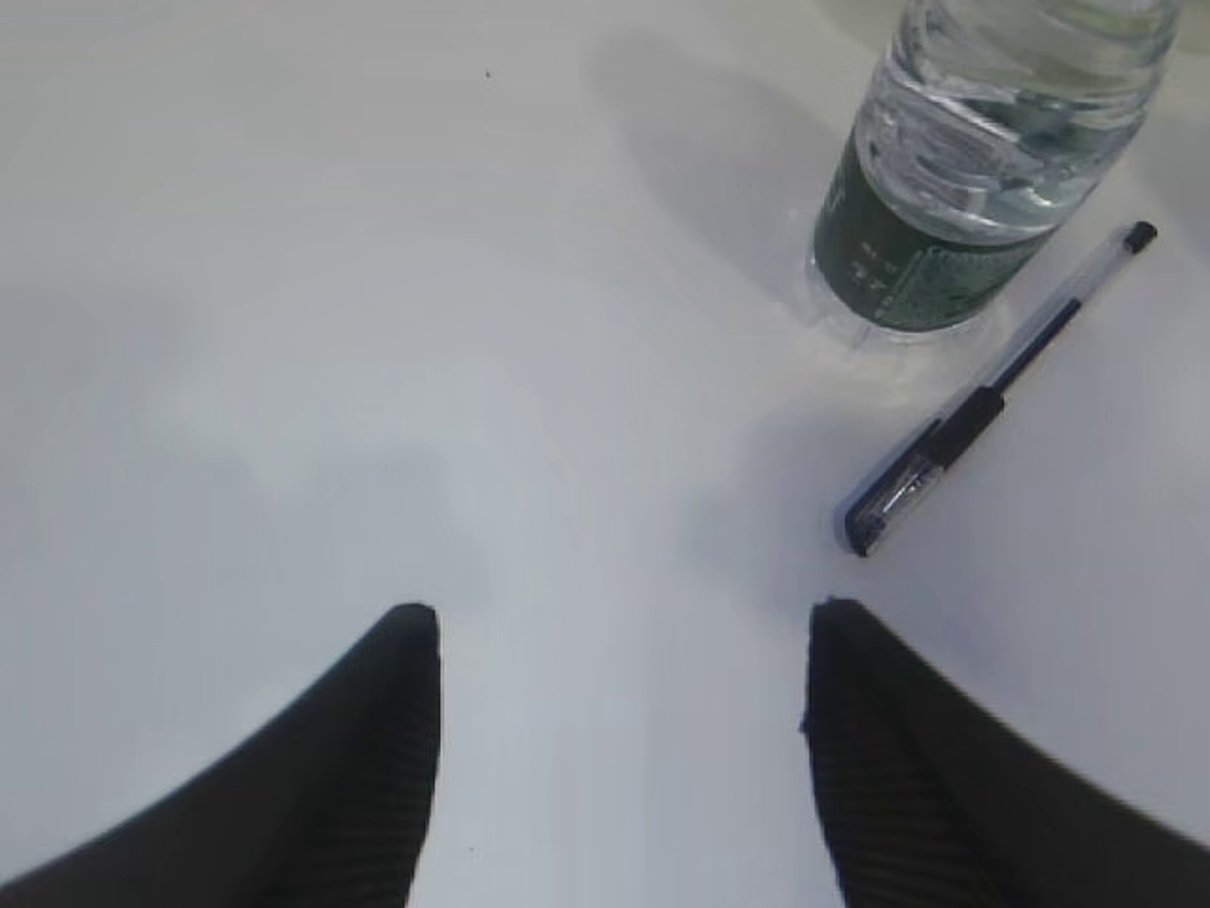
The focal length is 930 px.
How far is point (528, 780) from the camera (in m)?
0.273
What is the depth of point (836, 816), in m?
0.107
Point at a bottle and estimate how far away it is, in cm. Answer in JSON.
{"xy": [984, 171], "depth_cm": 20.7}
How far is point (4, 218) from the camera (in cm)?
32.9
